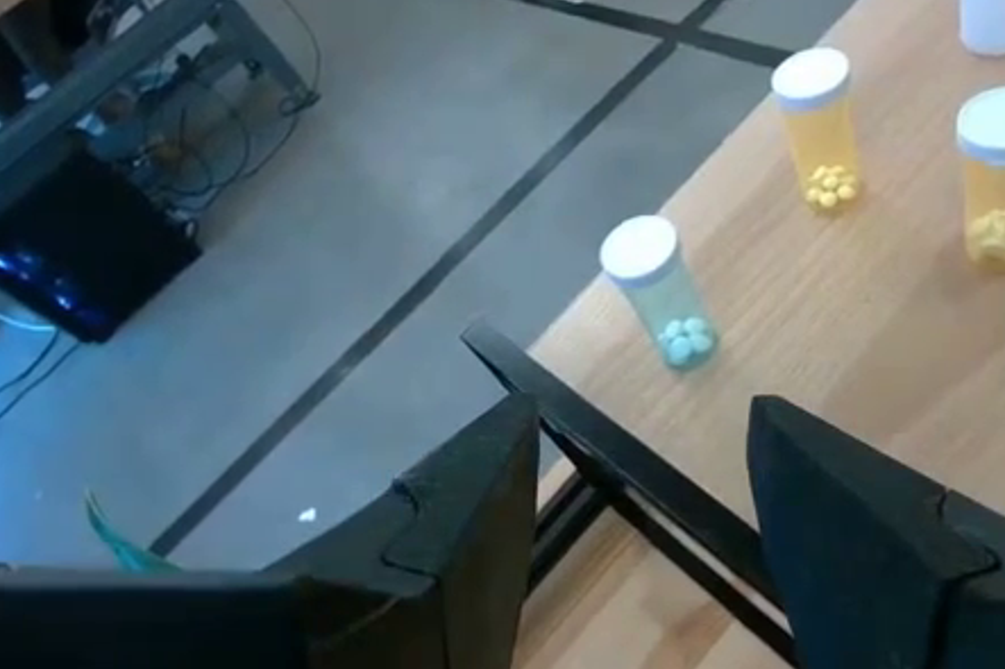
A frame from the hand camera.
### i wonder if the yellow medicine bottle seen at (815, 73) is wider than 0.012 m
yes

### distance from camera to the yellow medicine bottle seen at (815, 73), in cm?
25.6 cm

